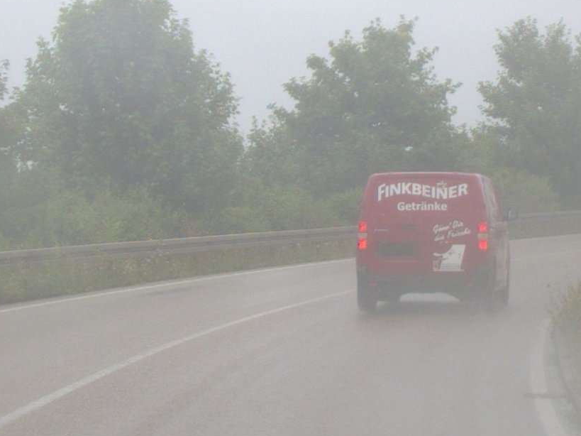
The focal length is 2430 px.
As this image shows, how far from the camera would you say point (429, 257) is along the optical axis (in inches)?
1258

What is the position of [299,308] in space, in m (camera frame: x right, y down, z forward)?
(0.13, 1.23, 33.16)

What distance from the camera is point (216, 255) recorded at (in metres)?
49.7

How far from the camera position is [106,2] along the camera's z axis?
57713mm

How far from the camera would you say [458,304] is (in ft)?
105

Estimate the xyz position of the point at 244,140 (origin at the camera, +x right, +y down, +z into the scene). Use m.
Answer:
(-1.08, -1.79, 57.04)

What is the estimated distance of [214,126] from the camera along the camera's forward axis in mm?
57027

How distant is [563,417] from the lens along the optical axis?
17336 millimetres

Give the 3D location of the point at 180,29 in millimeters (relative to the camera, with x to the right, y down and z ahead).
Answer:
(-2580, -4392, 57097)

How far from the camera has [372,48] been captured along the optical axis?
250 ft

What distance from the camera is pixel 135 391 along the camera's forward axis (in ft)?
62.7

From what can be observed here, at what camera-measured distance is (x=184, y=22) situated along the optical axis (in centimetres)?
5767
